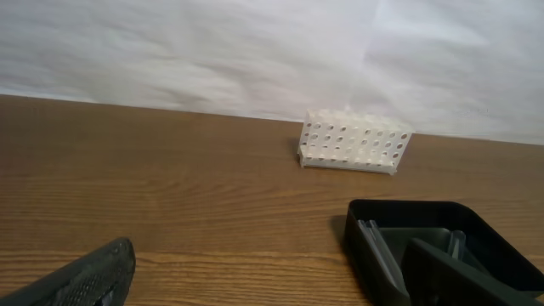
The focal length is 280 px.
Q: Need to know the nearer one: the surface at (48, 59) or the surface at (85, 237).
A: the surface at (85, 237)
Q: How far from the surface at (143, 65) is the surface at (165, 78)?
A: approximately 5cm
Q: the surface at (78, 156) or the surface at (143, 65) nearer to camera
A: the surface at (78, 156)
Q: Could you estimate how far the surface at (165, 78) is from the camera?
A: approximately 59cm
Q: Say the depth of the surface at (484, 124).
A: approximately 73cm
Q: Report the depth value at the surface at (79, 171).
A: approximately 39cm
